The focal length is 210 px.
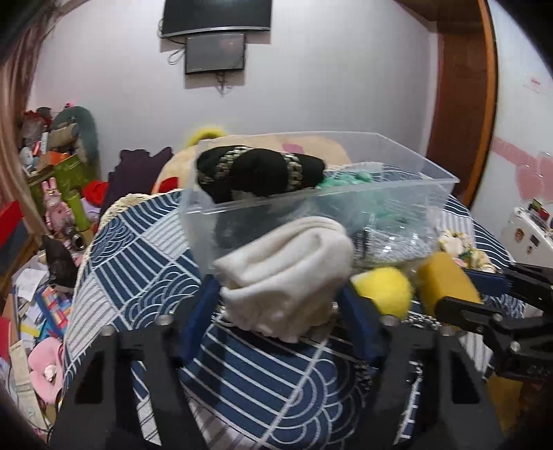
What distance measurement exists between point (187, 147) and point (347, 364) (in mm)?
1547

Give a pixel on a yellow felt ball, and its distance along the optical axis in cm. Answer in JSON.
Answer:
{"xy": [384, 291], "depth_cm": 10.3}

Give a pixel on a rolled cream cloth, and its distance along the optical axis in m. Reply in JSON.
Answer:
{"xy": [287, 270], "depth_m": 0.097}

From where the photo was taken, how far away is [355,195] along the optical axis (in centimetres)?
13.3

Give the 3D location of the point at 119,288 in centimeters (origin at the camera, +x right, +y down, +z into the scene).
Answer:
(-14.7, 6.0, 15.2)

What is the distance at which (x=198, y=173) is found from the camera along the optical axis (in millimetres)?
119

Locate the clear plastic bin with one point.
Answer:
(346, 194)

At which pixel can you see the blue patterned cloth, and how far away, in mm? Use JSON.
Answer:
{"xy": [145, 249], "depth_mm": 194}

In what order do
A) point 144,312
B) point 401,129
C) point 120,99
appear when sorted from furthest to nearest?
point 401,129 → point 120,99 → point 144,312

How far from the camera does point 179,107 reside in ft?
3.88

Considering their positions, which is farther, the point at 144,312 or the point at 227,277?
the point at 144,312

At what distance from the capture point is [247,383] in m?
0.10

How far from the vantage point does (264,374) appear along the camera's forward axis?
0.11 meters

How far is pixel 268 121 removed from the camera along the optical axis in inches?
55.46

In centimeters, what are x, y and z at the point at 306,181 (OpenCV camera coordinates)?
(1.7, -2.5, 12.2)

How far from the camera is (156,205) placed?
260mm

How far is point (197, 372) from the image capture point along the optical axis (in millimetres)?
105

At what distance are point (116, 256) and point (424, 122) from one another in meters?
2.58

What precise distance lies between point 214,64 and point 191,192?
1.38 metres

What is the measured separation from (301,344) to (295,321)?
30mm

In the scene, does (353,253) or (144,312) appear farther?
(144,312)
